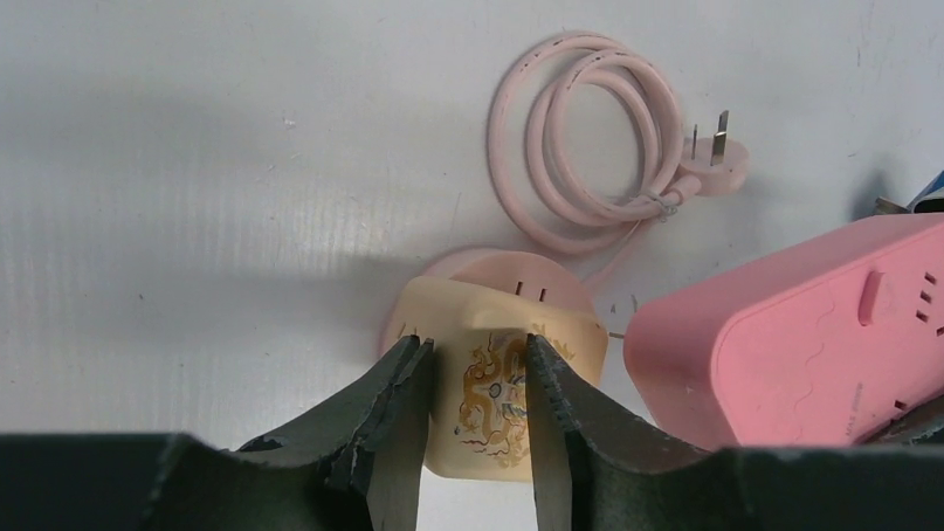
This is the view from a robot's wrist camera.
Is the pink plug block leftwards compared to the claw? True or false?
False.
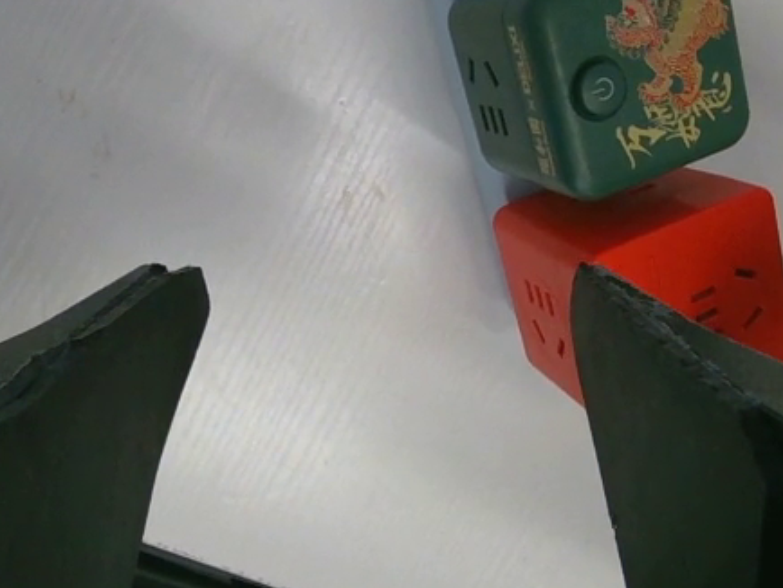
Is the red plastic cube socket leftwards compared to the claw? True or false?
False.
